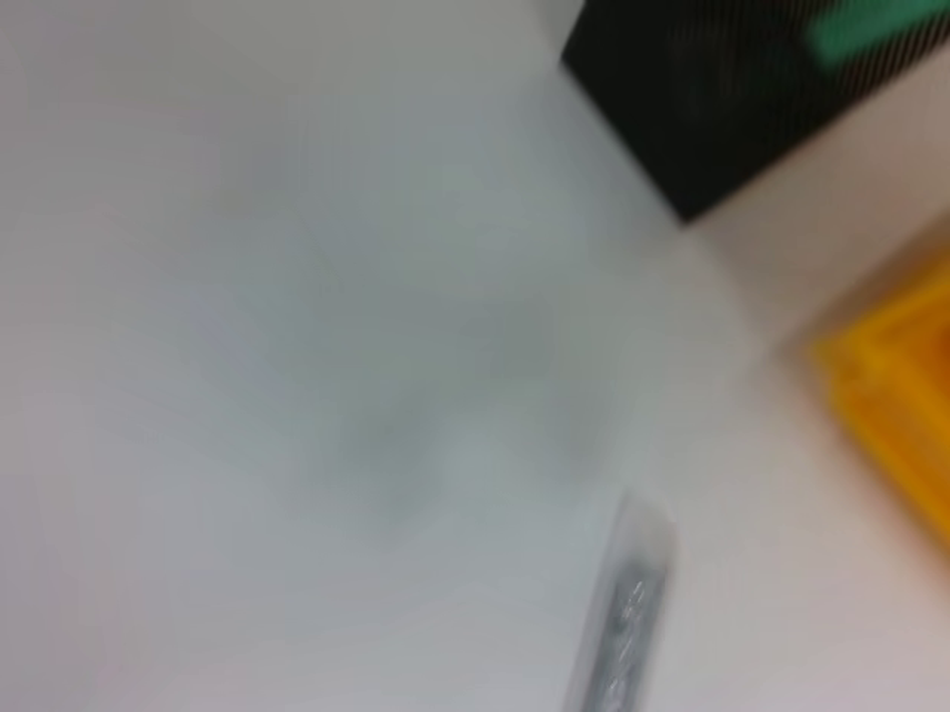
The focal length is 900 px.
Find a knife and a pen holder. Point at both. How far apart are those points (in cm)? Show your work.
Knife: pixel (624, 625), depth ≈ 27.8 cm
Pen holder: pixel (728, 89), depth ≈ 22.4 cm
Offset across the image ≈ 15.0 cm
Depth offset = 27.8 - 22.4 = 5.4 cm
Distance = sqrt(offset across the image^2 + depth offset^2) = sqrt(15.0^2 + 5.4^2) = 15.9 cm
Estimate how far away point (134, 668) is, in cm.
26.1
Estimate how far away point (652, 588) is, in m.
0.280
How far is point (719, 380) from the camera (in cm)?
29.0
